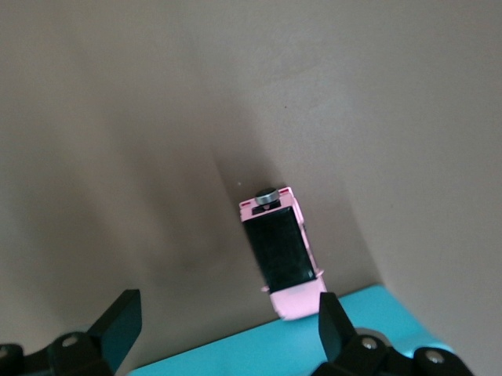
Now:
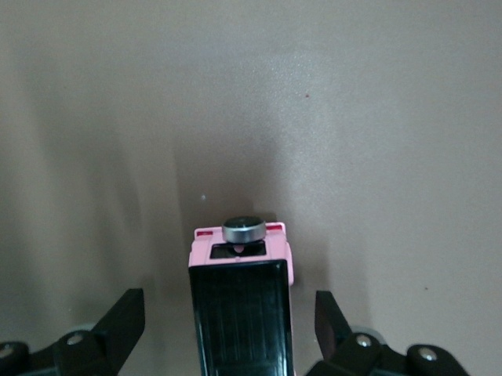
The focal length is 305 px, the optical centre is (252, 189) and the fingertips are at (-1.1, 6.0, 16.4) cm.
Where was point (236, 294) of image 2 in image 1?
[270, 229]
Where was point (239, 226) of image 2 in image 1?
[264, 195]
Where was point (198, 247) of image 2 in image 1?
[244, 212]
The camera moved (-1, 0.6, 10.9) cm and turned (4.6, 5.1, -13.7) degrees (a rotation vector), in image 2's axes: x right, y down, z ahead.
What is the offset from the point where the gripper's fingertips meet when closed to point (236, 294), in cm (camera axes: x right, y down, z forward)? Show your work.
Same point in image 1: (270, 229)
Lens distortion: small
With the camera's turn undone = (270, 229) rotated by (-4.6, -5.1, 13.7) degrees = (230, 254)
Parallax in y = 254 - 294 = -40 px
Pixels from centre = 254 - 189 = 65 px
Depth = (focal length × move down - pixels from centre × move ahead) / parallax = (305 × 0.6 - 65 × 10.9) / (-40) = (183 - 708.5) / (-40) = -525.5 / (-40) = 13.1 cm
Right of the camera = (x - centre x) × depth / focal length = (236 - 252) × 13.1 / 305 = -0.7 cm
Down from the camera = (y - centre y) × depth / focal length = (294 - 189) × 13.1 / 305 = 4.5 cm
From the fingertips = (right, down, depth) - fingertips = (-0.7, 4.5, 13.1) - (-1.1, 6.0, 16.4) = (0.4, -1.5, -3.3) cm
If I closed now, would that point be between the fingertips? maybe
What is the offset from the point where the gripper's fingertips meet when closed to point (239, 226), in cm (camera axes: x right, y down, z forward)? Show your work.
Same point in image 1: (264, 195)
Lens distortion: small
With the camera's turn undone = (264, 195) rotated by (-4.6, -5.1, 13.7) degrees = (232, 219)
Parallax in x = 232 - 239 = -7 px, too small to triangulate
Depth ≈ 14.4 cm
Right of the camera = (x - centre x) × depth / focal length = (239 - 252) × 14.4 / 305 = -0.6 cm
Down from the camera = (y - centre y) × depth / focal length = (226 - 189) × 14.4 / 305 = 1.7 cm
From the fingertips = (right, down, depth) - fingertips = (-0.6, 1.7, 14.4) - (-1.1, 6.0, 16.4) = (0.5, -4.3, -2.0) cm
If I closed now, would that point be between the fingertips? no
